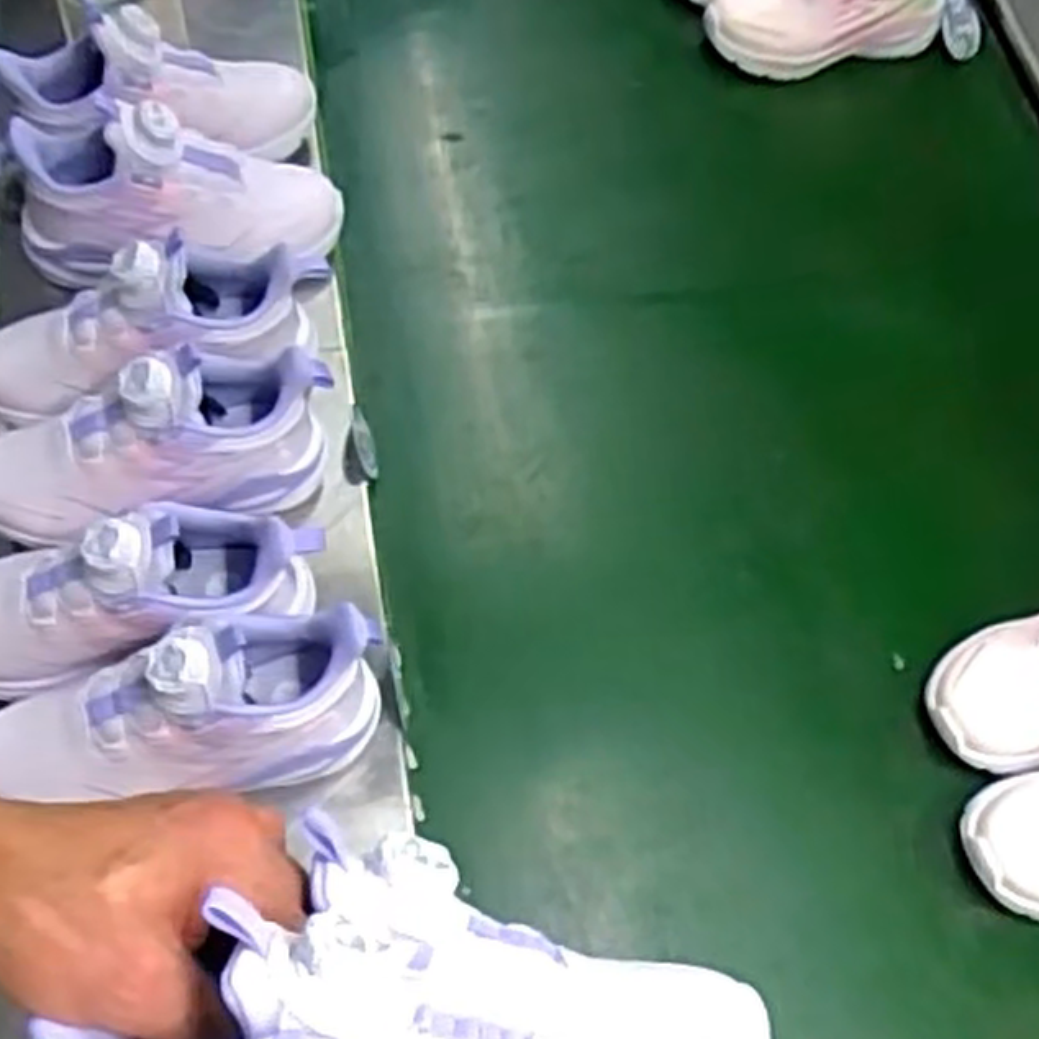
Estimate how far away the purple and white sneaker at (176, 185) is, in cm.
80.5
